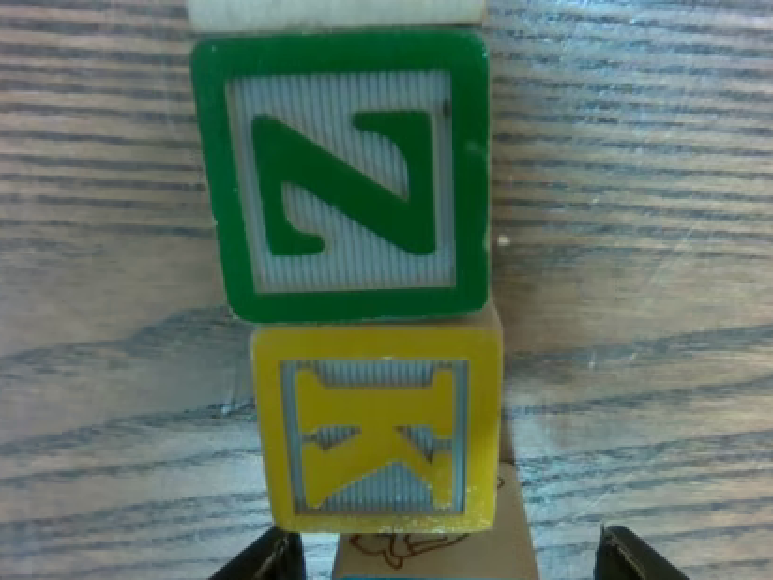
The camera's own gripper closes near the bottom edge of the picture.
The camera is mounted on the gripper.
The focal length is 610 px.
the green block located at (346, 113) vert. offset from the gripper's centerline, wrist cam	6.6 centimetres up
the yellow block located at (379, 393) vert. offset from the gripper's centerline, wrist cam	3.4 centimetres up
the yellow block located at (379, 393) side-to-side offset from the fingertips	0.8 centimetres left
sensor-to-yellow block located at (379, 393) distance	7.4 centimetres
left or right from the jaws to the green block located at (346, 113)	left
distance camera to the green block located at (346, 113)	6.2 centimetres
